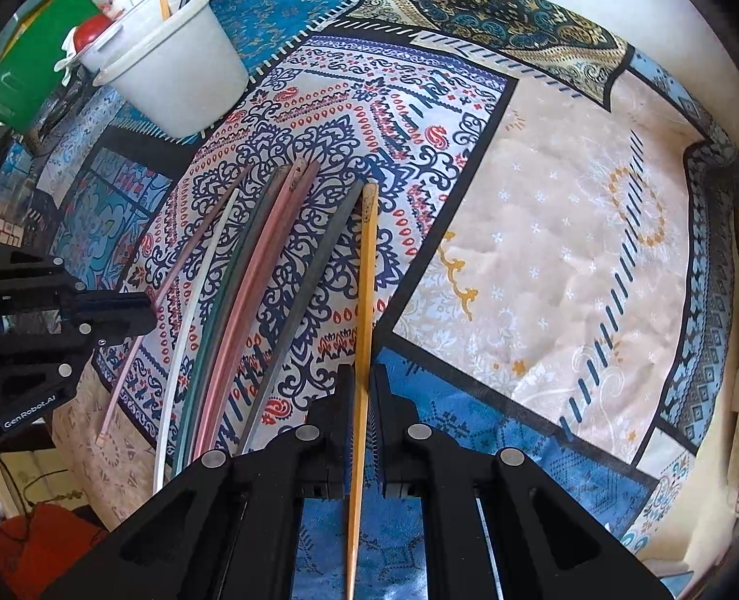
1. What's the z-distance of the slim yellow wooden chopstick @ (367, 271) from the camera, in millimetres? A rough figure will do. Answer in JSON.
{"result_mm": 133}
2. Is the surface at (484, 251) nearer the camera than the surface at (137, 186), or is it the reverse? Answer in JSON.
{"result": "surface at (484, 251)"}
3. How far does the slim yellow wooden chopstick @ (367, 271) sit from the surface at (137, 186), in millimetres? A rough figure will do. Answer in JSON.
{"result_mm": 205}
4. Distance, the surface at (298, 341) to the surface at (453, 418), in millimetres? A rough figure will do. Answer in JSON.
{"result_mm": 80}
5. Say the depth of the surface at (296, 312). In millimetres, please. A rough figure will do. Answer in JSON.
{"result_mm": 139}
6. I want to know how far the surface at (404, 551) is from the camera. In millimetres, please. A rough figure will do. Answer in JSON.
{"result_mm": 110}
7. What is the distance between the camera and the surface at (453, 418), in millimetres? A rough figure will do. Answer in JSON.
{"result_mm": 122}
